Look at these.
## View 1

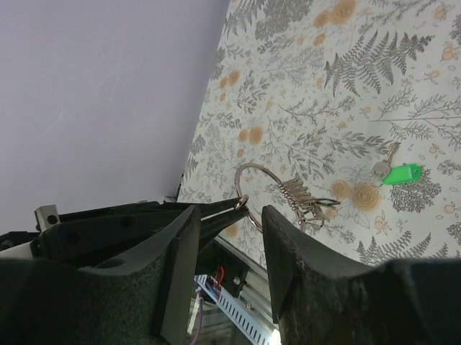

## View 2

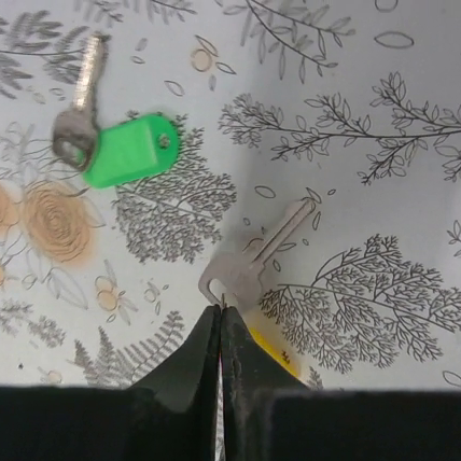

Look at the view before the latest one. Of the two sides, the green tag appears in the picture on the right.
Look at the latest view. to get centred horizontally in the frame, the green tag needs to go right.
